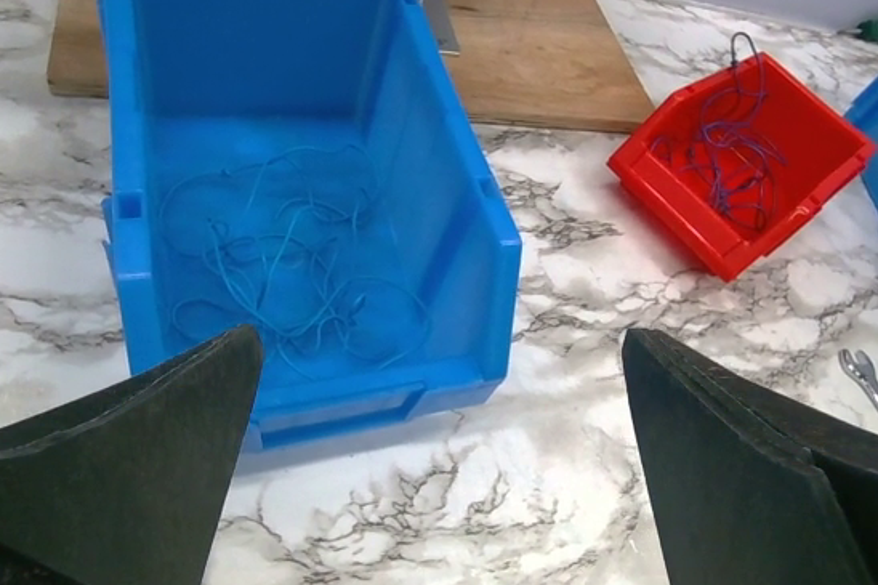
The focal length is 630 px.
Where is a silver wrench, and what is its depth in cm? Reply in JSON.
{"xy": [857, 364], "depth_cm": 44.2}
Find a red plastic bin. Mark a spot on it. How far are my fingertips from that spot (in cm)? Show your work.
Where the fingertips would meet: at (445, 346), depth ≈ 14.9 cm
Red plastic bin: at (825, 151), depth ≈ 49.6 cm
Forward = object depth - fingertip depth = 49.6 - 14.9 = 34.7 cm
Right of the fingertips ≈ 28.8 cm
Down from the fingertips ≈ -11.1 cm
Straight-line distance = √(forward² + right² + down²) = √(34.7² + 28.8² + (-11.1)²) = 46.4 cm
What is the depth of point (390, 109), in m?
0.363
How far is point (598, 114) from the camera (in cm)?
50.0
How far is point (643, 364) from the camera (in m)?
0.137
